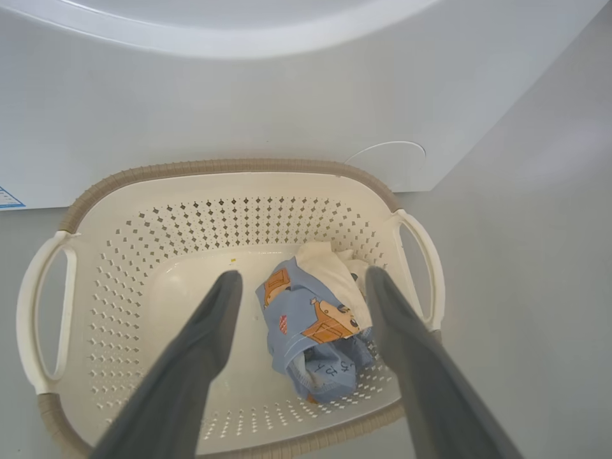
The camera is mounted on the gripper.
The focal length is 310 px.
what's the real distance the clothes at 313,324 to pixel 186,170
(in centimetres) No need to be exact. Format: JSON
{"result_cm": 17}

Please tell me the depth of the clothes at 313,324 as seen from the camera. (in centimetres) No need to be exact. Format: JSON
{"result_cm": 26}

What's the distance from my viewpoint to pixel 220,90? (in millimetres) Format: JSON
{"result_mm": 246}

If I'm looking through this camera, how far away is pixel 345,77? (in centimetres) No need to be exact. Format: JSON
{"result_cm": 25}

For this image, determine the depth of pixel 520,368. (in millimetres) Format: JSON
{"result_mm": 402}

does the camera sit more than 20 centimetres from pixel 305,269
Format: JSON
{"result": true}

